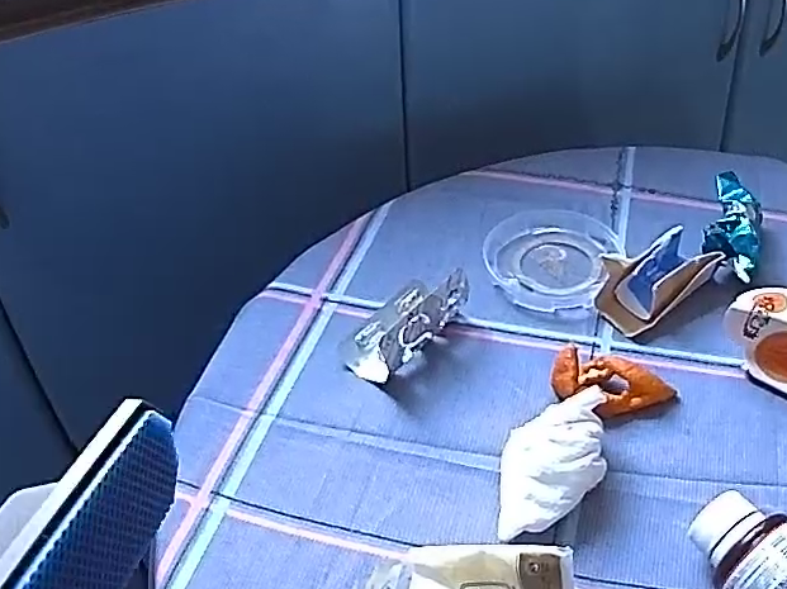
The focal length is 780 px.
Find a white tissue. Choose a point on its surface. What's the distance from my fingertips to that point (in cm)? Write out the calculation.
Where the fingertips would meet: pixel (494, 403), depth: about 13.1 cm
White tissue: pixel (550, 460), depth: about 33.7 cm
Forward = object depth - fingertip depth = 33.7 - 13.1 = 20.6 cm
Right of the fingertips: about 2.5 cm
Down from the fingertips: about 8.2 cm
Straight-line distance = sqrt(forward^2 + right^2 + down^2) = sqrt(20.6^2 + 2.5^2 + 8.2^2) = 22.3 cm
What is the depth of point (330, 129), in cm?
61.7
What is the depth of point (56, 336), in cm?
58.7
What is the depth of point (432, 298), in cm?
41.7
